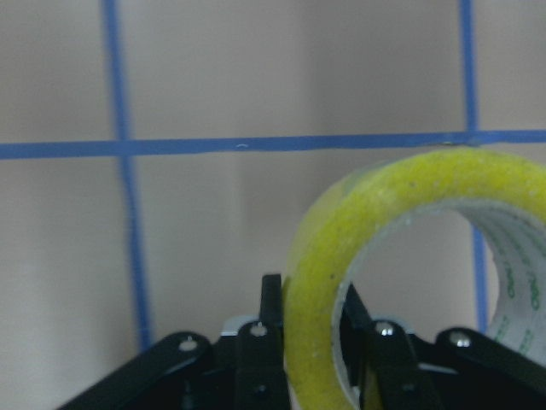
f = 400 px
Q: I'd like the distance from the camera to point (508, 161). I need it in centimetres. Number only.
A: 11.7
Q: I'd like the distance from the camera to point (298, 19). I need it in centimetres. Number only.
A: 26.0
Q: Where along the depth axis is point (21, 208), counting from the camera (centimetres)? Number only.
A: 23.6
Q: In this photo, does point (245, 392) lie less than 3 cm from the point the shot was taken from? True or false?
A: false
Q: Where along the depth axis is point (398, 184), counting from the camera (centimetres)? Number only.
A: 11.2
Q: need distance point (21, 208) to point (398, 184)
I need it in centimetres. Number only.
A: 22.4
